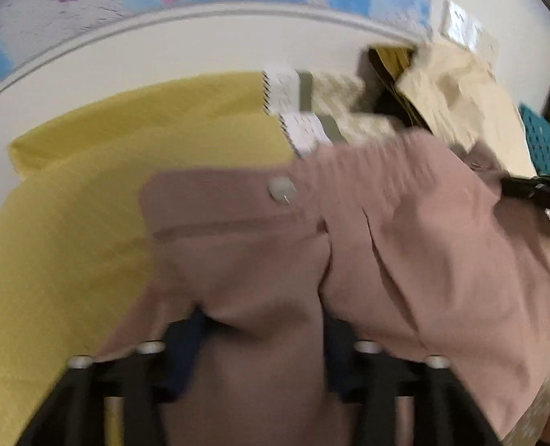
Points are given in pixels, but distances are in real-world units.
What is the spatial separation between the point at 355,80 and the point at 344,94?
3.2 centimetres

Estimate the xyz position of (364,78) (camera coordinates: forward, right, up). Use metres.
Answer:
(0.340, 0.151, 0.239)

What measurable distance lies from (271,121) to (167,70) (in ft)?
0.53

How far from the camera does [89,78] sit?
0.23 meters

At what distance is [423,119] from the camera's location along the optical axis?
275mm

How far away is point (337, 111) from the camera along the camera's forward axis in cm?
36.3

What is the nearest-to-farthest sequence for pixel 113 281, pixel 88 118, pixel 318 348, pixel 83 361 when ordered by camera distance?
pixel 83 361
pixel 318 348
pixel 113 281
pixel 88 118

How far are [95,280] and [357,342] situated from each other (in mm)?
166

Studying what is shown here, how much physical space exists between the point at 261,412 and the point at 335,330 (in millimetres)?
45

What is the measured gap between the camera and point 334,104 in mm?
357

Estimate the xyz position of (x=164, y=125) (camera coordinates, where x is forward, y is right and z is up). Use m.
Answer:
(0.283, -0.141, 0.129)

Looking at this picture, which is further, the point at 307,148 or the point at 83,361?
the point at 307,148

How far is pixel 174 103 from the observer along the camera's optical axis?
0.28 metres

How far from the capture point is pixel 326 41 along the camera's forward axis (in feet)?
0.94

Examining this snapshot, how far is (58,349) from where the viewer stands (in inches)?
3.91

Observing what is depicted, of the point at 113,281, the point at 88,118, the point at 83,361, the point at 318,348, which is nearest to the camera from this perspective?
the point at 83,361

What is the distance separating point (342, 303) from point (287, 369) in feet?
0.15

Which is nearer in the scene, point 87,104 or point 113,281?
point 113,281

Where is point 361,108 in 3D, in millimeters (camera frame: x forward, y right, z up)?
(364, 146, 191)

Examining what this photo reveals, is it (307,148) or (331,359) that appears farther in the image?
(307,148)

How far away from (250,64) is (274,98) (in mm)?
61

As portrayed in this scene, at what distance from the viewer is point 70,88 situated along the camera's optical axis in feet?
0.73

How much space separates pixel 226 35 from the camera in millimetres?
253
